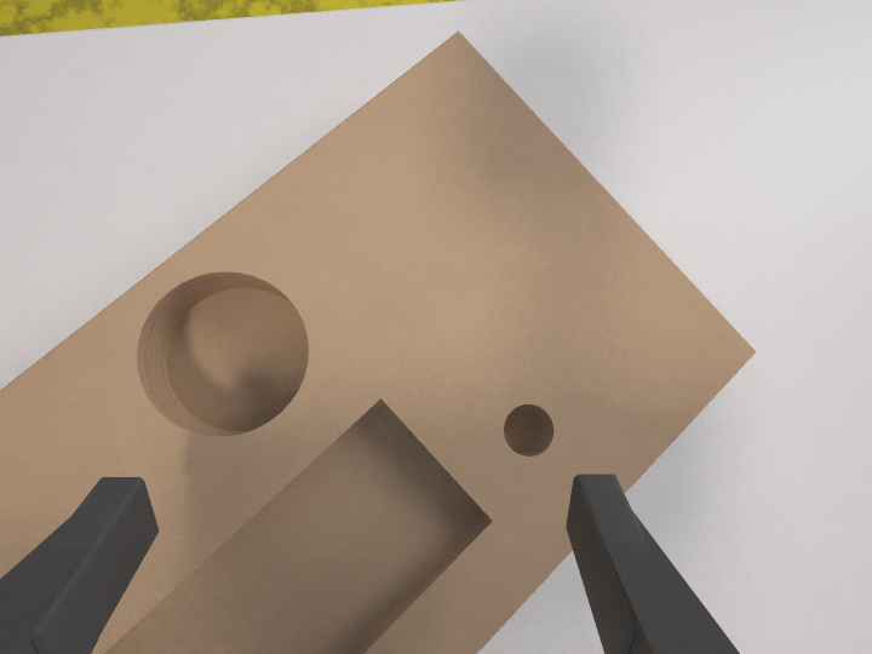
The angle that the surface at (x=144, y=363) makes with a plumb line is 0°.
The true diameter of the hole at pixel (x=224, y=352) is 34 mm.
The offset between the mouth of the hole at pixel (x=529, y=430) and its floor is 8 mm.
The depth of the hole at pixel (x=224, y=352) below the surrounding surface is 17 mm.
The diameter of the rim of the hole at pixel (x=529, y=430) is 11 mm.
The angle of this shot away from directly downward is 10°.
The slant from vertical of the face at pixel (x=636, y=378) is 90°.
